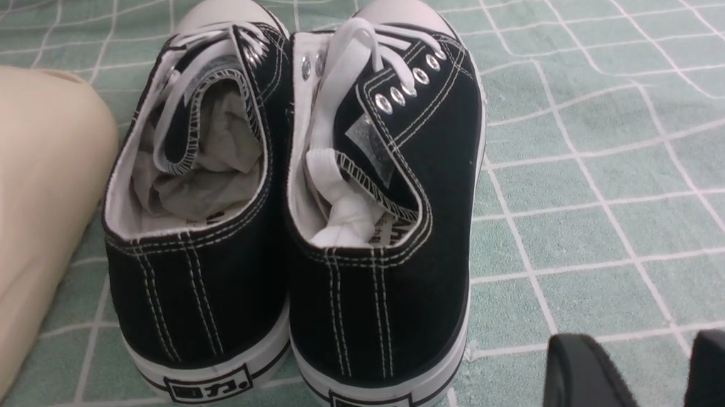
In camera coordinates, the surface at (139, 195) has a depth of 9.1 in.
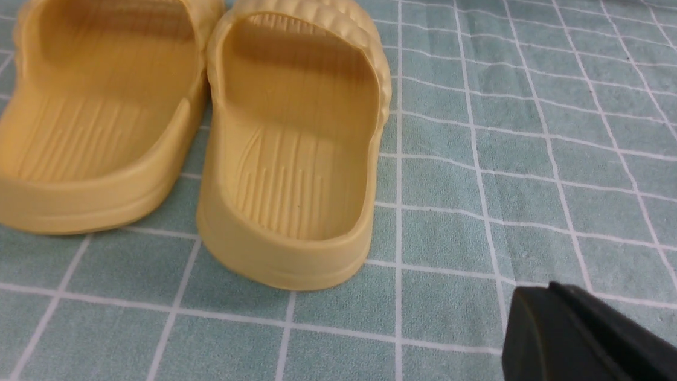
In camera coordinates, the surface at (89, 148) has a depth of 10.4 in.
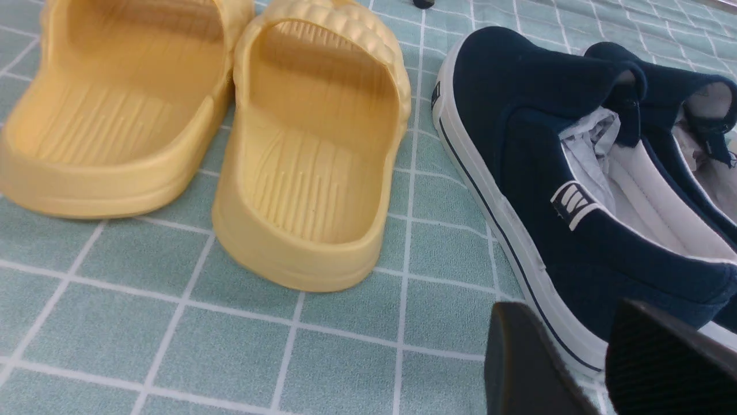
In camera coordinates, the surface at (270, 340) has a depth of 8.5 in.
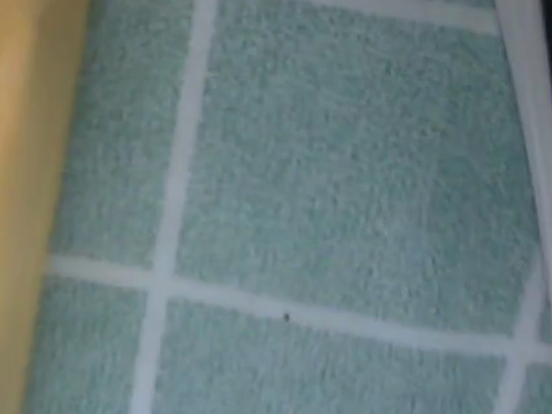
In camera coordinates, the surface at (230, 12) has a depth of 5.4 in.
